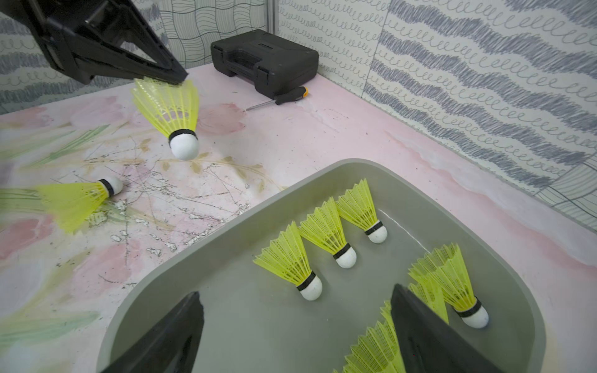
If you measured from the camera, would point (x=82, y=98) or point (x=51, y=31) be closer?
Point (x=51, y=31).
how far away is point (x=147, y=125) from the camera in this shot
Depth: 0.42 m.
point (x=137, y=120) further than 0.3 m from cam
Yes
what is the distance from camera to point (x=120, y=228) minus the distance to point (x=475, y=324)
The gap is 0.06 m.
